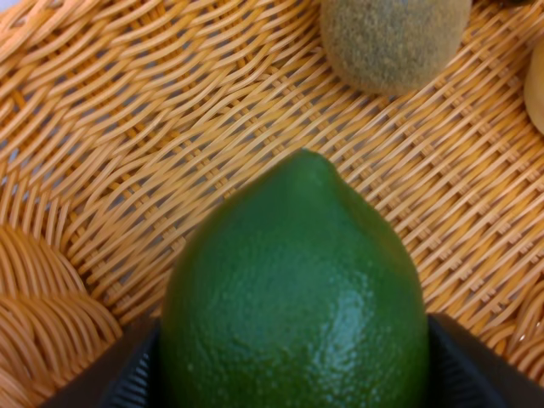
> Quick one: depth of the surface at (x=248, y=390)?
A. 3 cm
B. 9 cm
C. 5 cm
B. 9 cm
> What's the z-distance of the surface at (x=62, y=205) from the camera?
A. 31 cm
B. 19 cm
B. 19 cm
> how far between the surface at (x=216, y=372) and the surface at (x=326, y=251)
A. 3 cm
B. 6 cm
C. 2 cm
A. 3 cm
